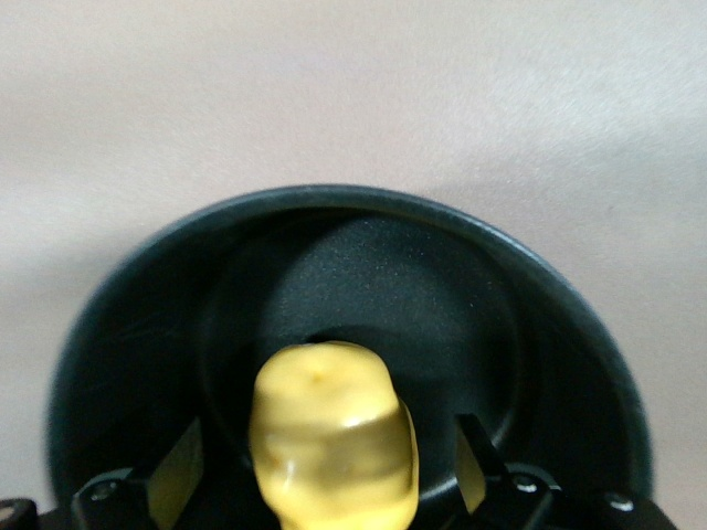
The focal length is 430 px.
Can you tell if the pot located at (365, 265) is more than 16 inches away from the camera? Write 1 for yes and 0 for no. 0
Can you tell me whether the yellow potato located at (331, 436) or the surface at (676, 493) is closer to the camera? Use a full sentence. The yellow potato located at (331, 436) and the surface at (676, 493) differ in depth, and the closer of them is the yellow potato located at (331, 436).
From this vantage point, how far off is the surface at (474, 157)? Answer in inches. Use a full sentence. The surface at (474, 157) has a depth from the camera of 6.9 inches.
